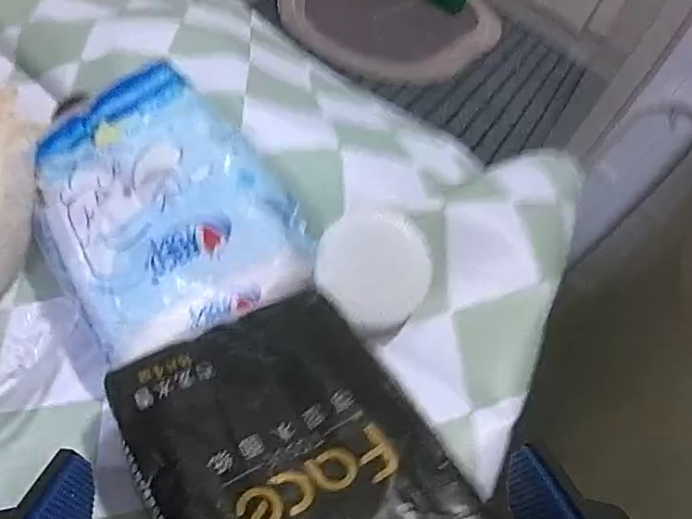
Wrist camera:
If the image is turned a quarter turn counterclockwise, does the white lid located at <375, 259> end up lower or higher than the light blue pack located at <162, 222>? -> higher
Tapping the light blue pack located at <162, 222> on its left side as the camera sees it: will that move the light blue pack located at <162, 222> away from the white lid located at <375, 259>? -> no
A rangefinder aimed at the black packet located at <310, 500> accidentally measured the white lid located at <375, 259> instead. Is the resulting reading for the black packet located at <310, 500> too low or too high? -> too high
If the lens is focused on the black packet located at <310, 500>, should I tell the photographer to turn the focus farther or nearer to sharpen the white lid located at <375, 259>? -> farther
